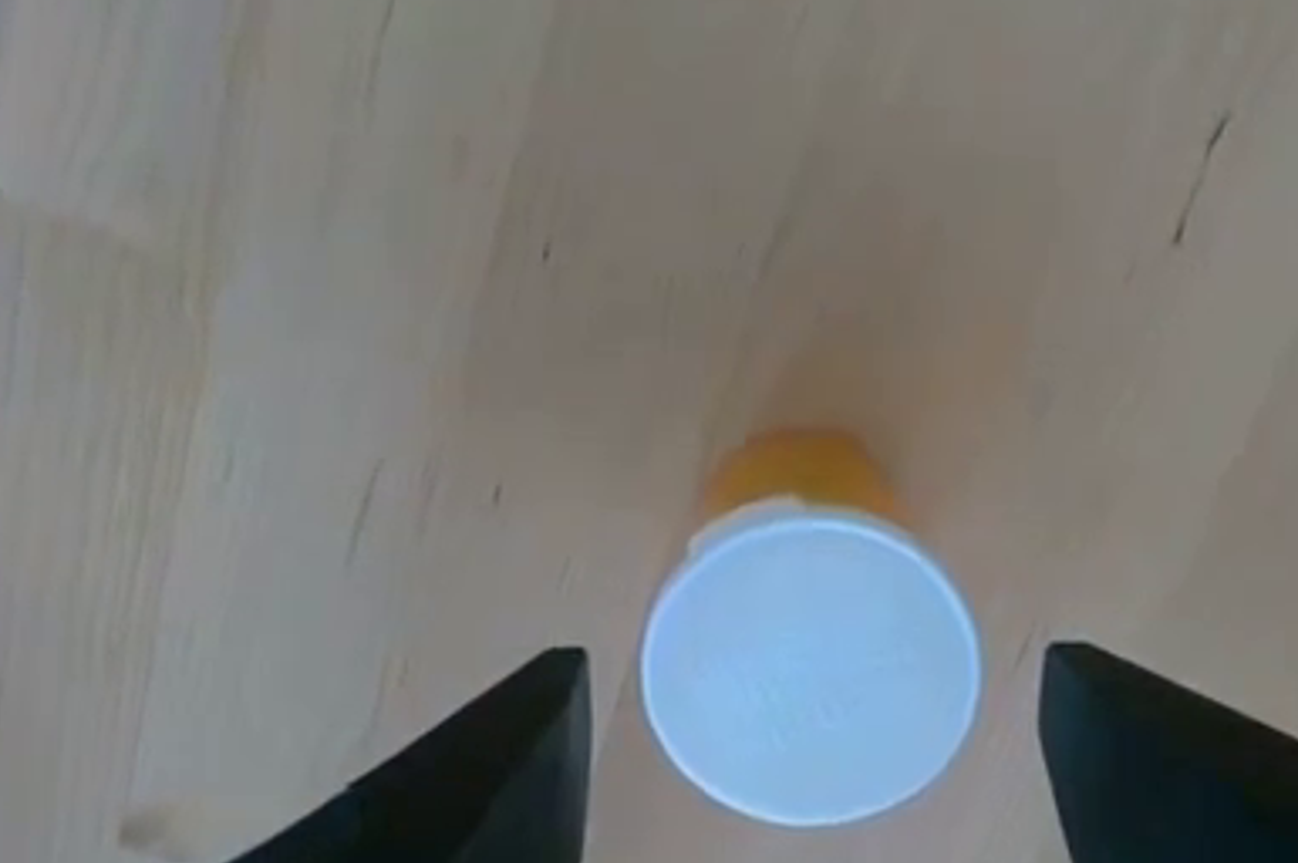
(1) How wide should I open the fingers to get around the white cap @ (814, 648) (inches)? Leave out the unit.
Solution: 1.8
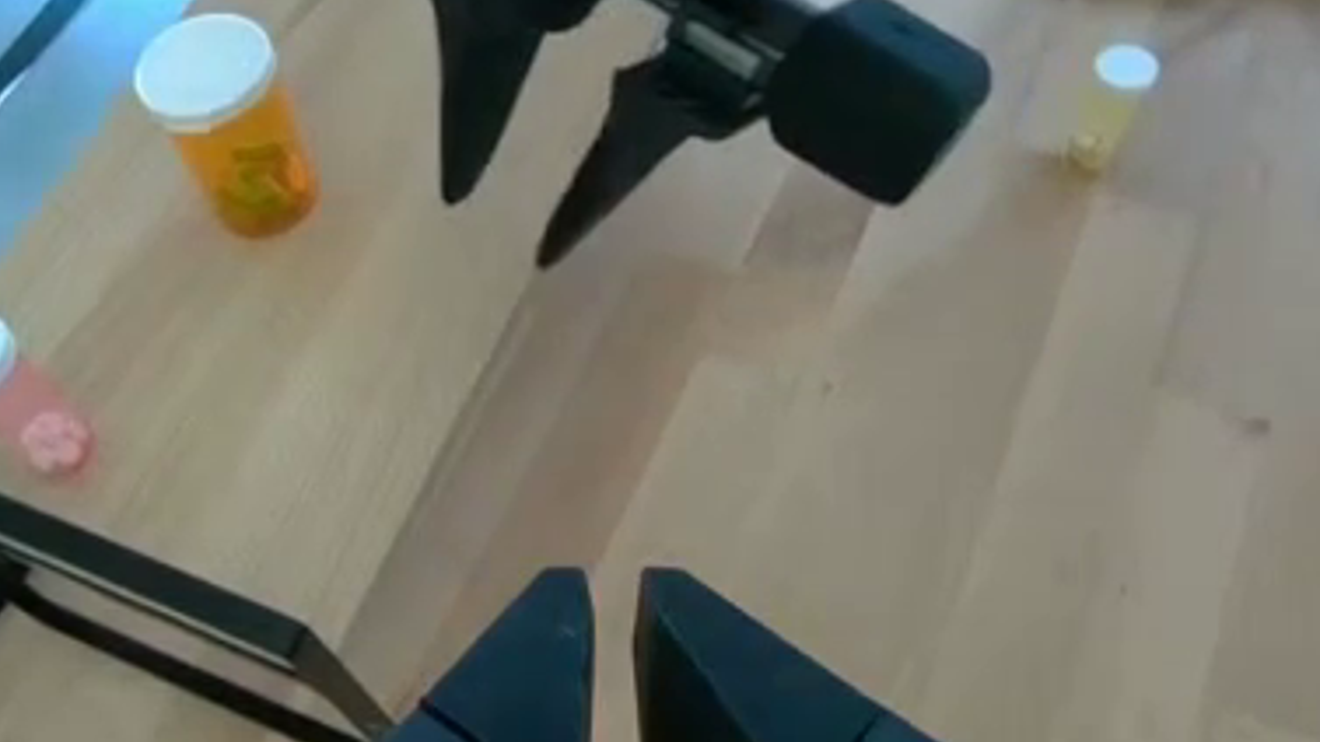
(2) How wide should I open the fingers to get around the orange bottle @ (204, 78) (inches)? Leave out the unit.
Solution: 1.5
